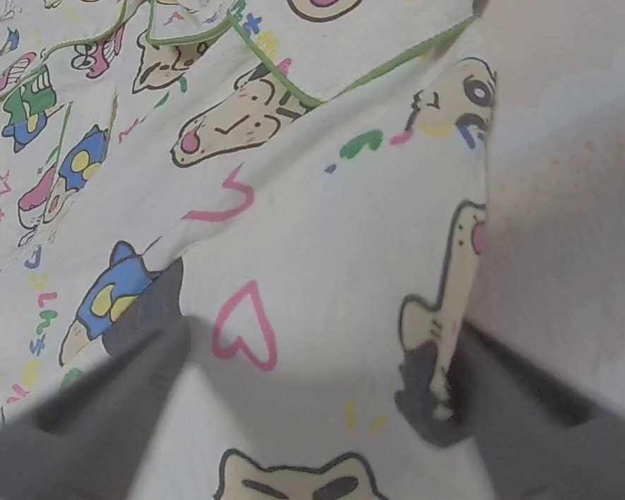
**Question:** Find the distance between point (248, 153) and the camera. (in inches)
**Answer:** 4.2

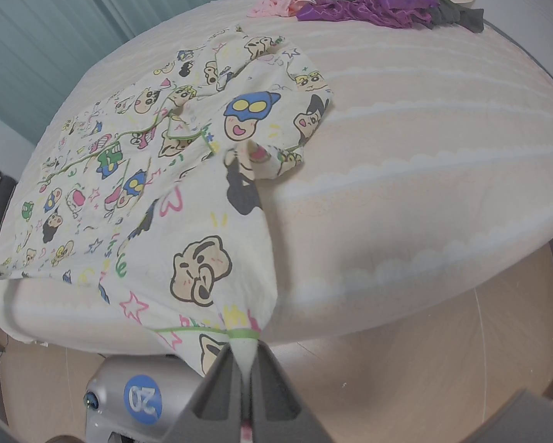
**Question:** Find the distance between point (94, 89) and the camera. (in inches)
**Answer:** 16.9

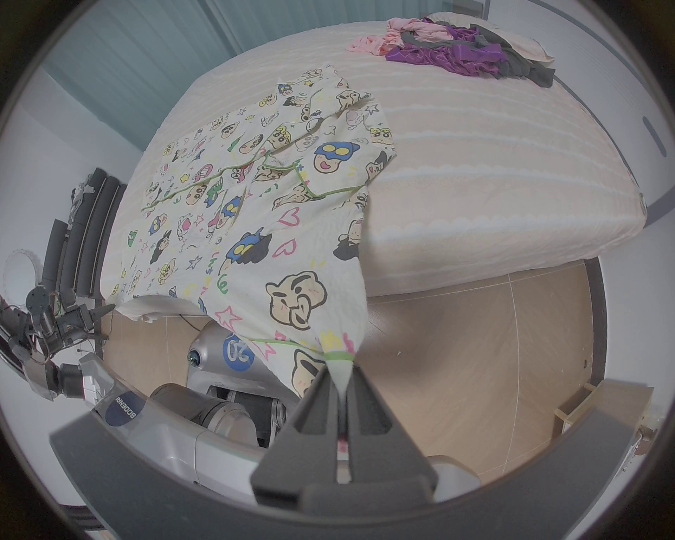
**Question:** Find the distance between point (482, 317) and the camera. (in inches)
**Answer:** 20.0

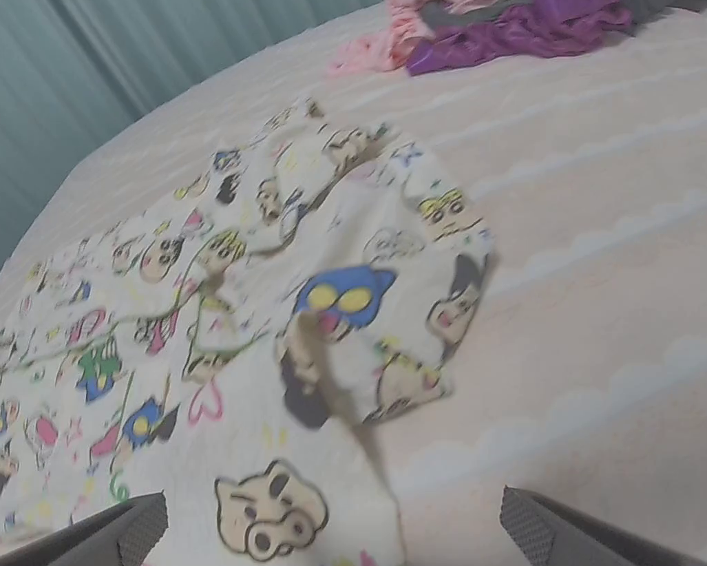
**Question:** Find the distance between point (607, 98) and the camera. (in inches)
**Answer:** 10.3

